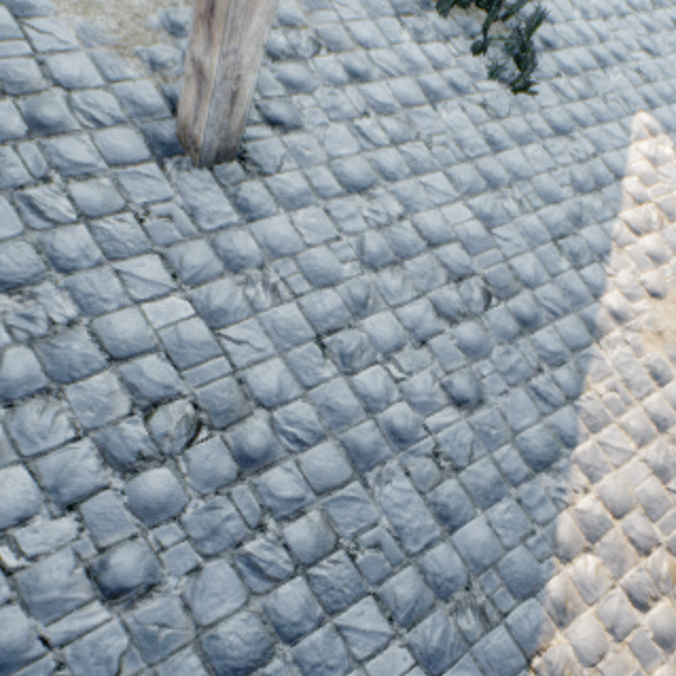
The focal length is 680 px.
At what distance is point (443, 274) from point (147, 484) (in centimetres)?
215

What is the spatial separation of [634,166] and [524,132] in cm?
104

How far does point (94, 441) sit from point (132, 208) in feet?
4.19

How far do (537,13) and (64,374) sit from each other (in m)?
4.66

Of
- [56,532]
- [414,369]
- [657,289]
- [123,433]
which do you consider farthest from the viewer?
[657,289]

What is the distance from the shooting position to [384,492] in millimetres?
3351

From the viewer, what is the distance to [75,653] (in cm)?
262

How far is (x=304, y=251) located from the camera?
395cm

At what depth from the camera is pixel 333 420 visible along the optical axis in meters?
3.47

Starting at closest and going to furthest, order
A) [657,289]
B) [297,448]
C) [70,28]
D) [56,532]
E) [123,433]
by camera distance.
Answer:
[56,532] < [123,433] < [297,448] < [70,28] < [657,289]

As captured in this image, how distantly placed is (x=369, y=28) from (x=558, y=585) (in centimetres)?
395

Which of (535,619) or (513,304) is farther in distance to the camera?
(513,304)

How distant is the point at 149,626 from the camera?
9.00 ft

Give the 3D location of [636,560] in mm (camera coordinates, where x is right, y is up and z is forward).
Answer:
(1735, -1291, 3607)

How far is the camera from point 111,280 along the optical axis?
349 cm

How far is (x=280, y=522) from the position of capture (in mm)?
3120

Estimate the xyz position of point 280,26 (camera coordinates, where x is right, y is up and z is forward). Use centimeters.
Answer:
(-32, 194, 478)

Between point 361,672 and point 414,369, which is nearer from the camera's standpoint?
point 361,672

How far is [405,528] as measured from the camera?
10.8 ft

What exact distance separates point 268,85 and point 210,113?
3.06 feet

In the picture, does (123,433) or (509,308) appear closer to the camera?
(123,433)

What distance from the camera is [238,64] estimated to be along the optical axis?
3.49 meters

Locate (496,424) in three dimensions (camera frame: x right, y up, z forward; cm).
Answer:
(92, -51, 377)
